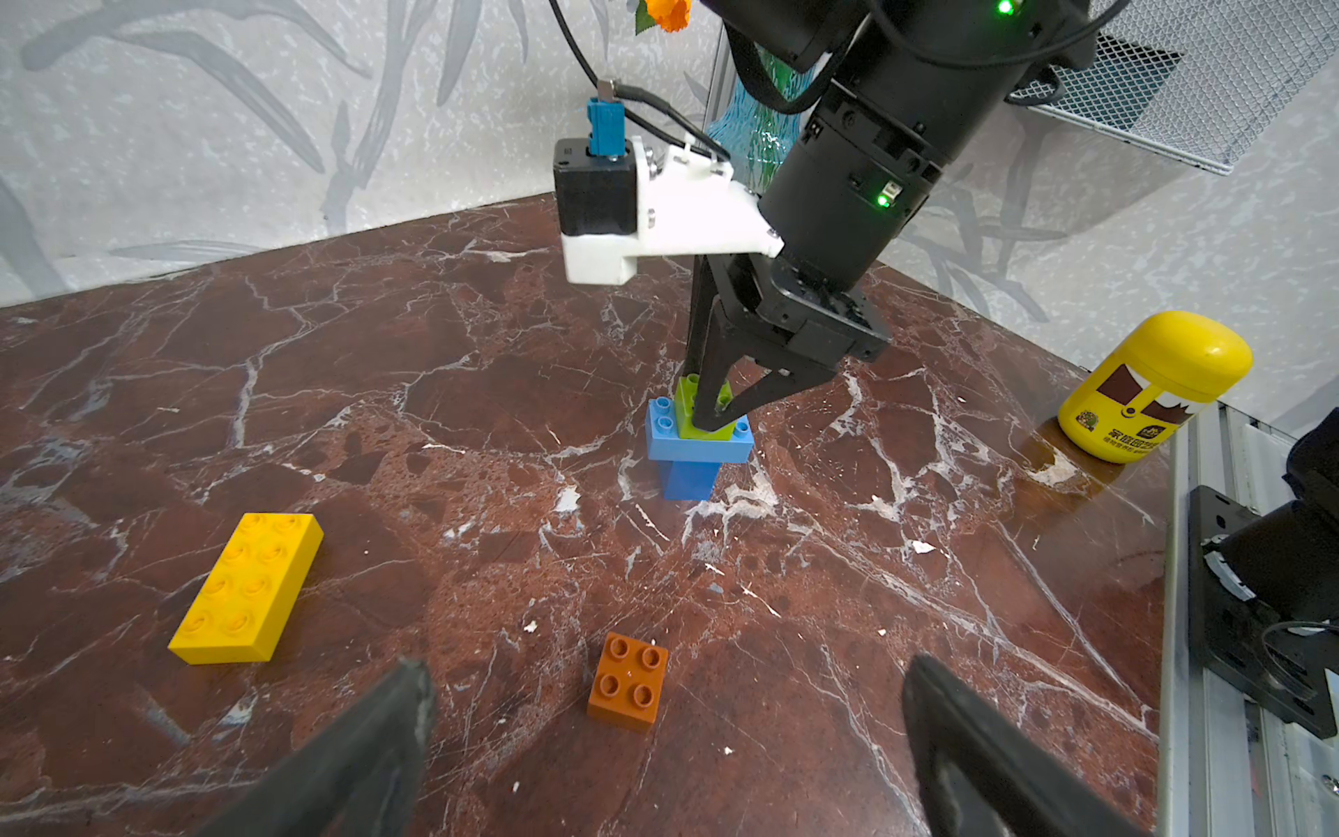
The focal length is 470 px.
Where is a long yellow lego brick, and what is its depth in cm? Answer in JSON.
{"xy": [239, 612], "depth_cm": 21.3}
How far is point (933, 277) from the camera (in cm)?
69.8
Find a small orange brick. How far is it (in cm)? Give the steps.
Position in the image: (630, 672)
Edges: (595, 673), (660, 691)
Apparent size = √((660 - 595)² + (691 - 673)²) = 67 px
True size ≈ 3.1 cm
Depth = focal length · true size / apparent size = 470 · 3.1 / 67 = 21.7 cm
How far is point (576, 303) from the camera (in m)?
0.46
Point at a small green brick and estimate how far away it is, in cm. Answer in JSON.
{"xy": [681, 411], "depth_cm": 28.2}
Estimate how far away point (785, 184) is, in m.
0.19
